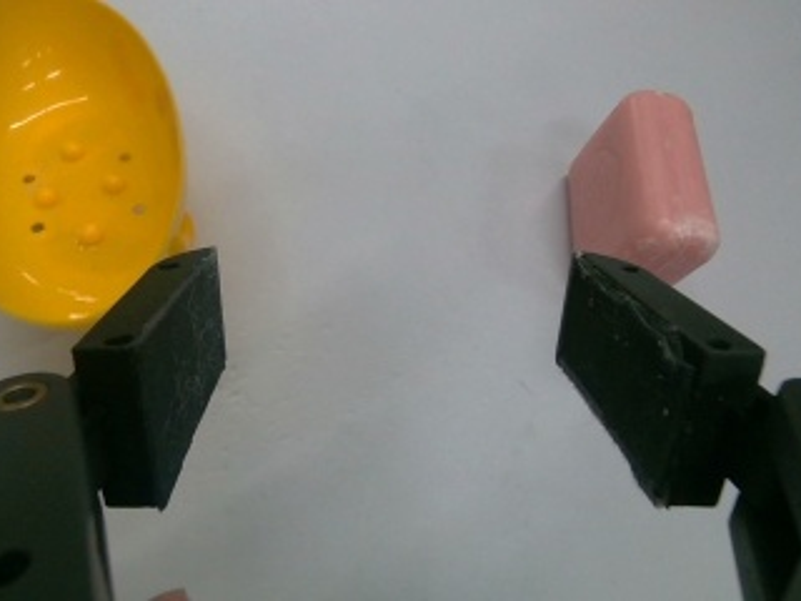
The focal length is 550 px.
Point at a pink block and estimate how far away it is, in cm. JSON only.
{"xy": [639, 196], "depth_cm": 19.0}
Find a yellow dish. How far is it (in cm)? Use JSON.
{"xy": [43, 154], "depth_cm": 18.7}
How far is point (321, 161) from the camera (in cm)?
23.6
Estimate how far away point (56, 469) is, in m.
0.06
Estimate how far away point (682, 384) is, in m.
0.07
